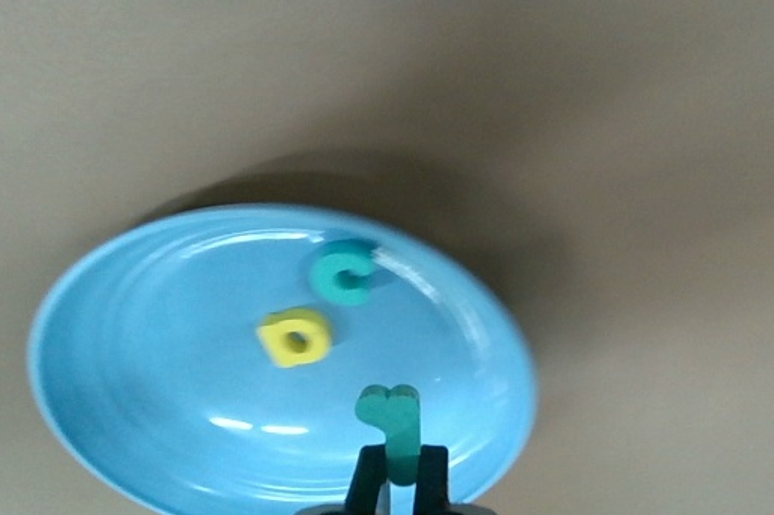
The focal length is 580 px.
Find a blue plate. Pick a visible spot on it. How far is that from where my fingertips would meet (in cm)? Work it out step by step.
Where the fingertips would meet: at (402, 478), depth ≈ 16.4 cm
Blue plate: at (158, 386), depth ≈ 25.1 cm
Forward = object depth − fingertip depth = 25.1 − 16.4 = 8.7 cm
Right of the fingertips ≈ -11.1 cm
Down from the fingertips ≈ -0.7 cm
Straight-line distance = √(forward² + right² + down²) = √(8.7² + (-11.1)² + (-0.7)²) = 14.1 cm
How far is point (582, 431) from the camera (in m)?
0.290
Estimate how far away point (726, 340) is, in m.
0.257
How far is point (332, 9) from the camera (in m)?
0.173
